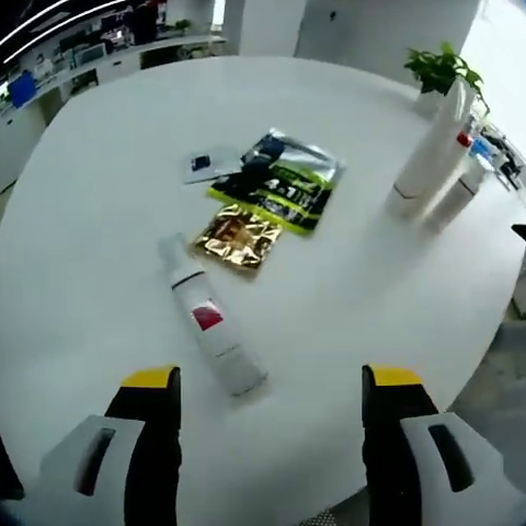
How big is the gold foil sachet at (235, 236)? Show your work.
Physical size ~ 6.0 cm
Edges: (210, 223), (268, 253)
Size in the image = sqrt((268 - 210)**2 + (253 - 223)**2) = 65 px
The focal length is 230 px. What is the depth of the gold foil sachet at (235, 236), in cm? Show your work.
Depth = focal length * physical size / size in the image = 230 * 6.0 / 65 = 21.2 cm
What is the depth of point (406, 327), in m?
0.178
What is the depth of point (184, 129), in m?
0.285
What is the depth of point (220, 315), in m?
0.141
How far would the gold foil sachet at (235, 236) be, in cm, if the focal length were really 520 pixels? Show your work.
Depth = focal length * physical size / size in the image = 520 * 6.0 / 65 = 48.0 cm
